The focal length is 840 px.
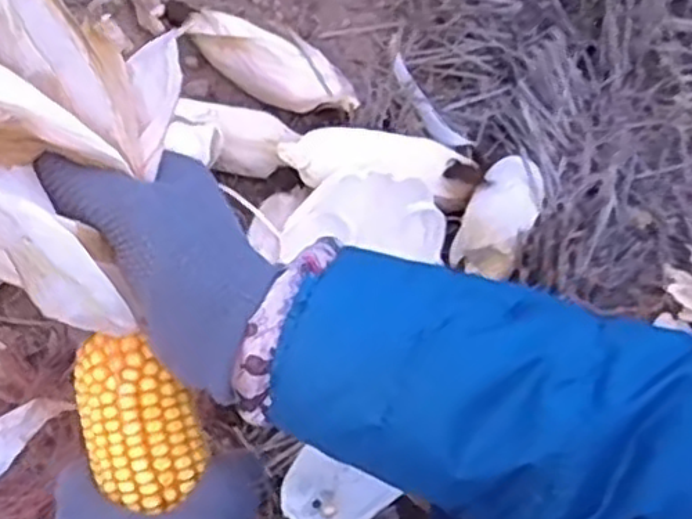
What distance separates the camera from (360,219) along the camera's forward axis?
0.791 meters

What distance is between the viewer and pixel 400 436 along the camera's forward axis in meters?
0.311

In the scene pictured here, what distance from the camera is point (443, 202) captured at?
0.871 m

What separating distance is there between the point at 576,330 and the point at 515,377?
3.2cm

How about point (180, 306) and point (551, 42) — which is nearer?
point (180, 306)

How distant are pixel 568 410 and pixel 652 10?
835 mm

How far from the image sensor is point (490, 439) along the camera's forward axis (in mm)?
303

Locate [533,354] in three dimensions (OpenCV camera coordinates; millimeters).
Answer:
(62, 33, 311)

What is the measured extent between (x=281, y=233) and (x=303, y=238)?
22 mm

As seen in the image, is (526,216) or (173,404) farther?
(526,216)

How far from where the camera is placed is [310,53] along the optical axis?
2.955 feet

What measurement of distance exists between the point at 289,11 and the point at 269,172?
0.264 meters

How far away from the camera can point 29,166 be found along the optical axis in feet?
1.079

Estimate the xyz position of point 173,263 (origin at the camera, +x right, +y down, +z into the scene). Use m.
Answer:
(-0.066, 0.002, 0.315)

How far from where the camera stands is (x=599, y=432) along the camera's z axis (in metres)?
0.295

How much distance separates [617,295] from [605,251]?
0.170 feet

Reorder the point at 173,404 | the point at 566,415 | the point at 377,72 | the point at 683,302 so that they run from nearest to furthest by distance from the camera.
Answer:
the point at 566,415 < the point at 173,404 < the point at 683,302 < the point at 377,72

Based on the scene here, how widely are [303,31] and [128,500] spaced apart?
774 mm

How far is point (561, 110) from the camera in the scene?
997mm

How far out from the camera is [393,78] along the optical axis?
38.02 inches

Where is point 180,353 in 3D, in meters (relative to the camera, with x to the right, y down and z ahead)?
(-0.068, 0.039, 0.338)

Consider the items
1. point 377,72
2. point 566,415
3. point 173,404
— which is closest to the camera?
point 566,415
